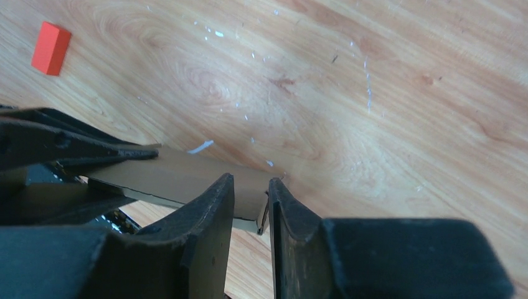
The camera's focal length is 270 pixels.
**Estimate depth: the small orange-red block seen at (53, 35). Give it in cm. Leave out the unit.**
27.5

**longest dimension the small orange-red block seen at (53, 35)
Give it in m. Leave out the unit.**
0.050

